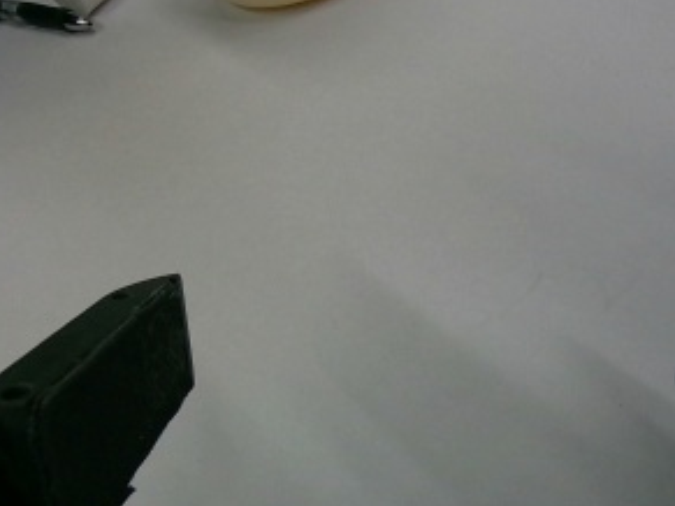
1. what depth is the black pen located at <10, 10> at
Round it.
0.31 metres
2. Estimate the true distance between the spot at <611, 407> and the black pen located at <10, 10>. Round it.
0.36 metres
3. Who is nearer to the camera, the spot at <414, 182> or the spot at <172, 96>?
the spot at <414, 182>
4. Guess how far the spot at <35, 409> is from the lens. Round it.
0.06 metres
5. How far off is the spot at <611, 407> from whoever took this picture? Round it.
0.11 metres
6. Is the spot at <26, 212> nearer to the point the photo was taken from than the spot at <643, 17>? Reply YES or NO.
NO
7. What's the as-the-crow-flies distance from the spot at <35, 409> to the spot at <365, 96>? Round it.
0.16 metres
